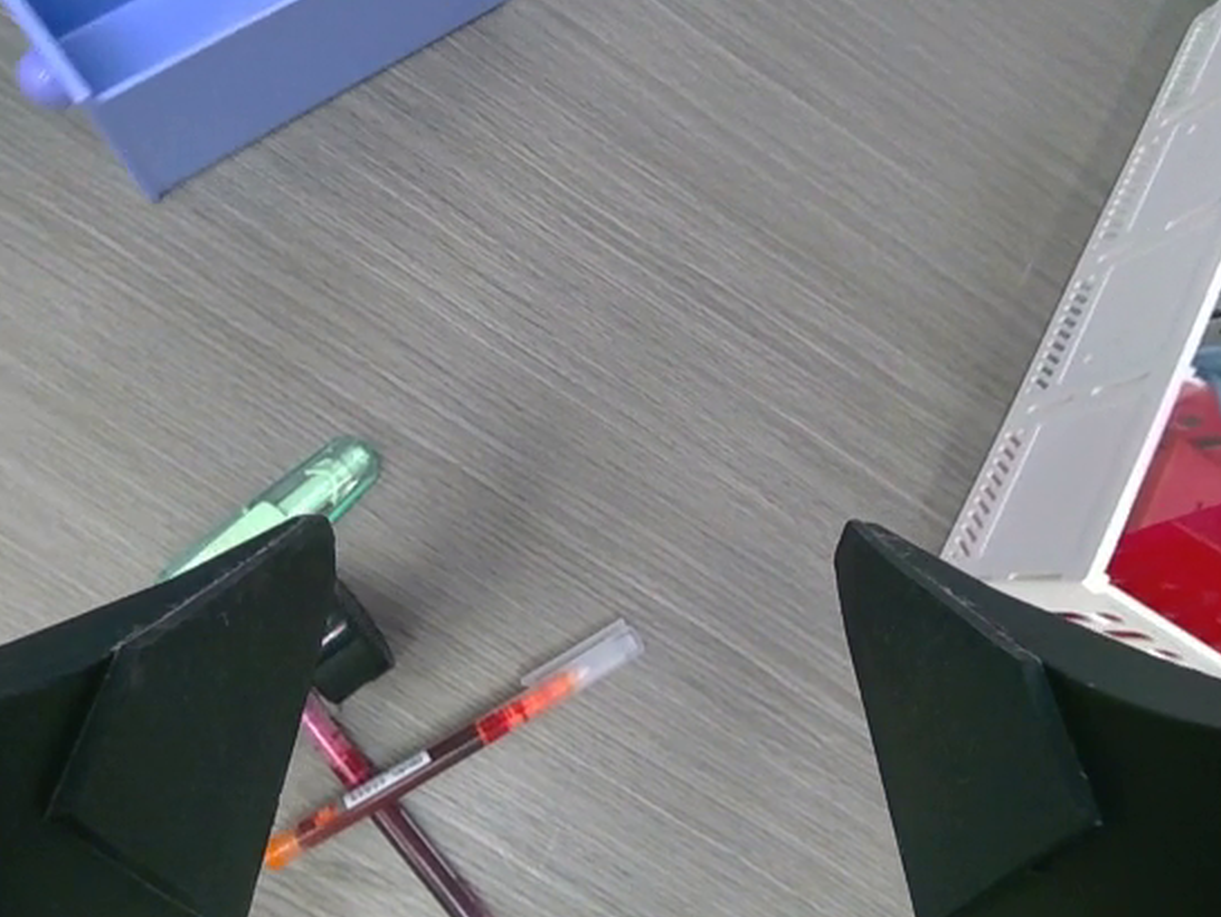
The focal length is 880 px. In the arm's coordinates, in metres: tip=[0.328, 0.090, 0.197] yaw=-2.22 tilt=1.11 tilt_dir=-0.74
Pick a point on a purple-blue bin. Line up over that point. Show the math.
Purple-blue bin: pixel (193, 21)
Going straight down, the gripper lands at: (492, 593)
Offset right in the picture ≈ -0.124 m
Offset up in the picture ≈ 0.213 m
Picture right, in the arm's axes = (cos(yaw), sin(yaw)) = (cos(-2.22), sin(-2.22)) = (-0.605, -0.797)
Picture up, in the arm's axes = (-sin(yaw), cos(yaw)) = (0.797, -0.605)
Move = offset right · picture right + offset up · picture up = -0.124 · (-0.605, -0.797) + 0.213 · (0.797, -0.605) = (0.245, -0.030) m
Goal = tip + move = (0.328, 0.090) + (0.245, -0.030) = (0.573, 0.060) m
Distance to move = √(0.245² + (-0.030)²) = 0.247 m
Lined up before the move (within 0.02 m)? 0.247 ≥ 0.02, so no
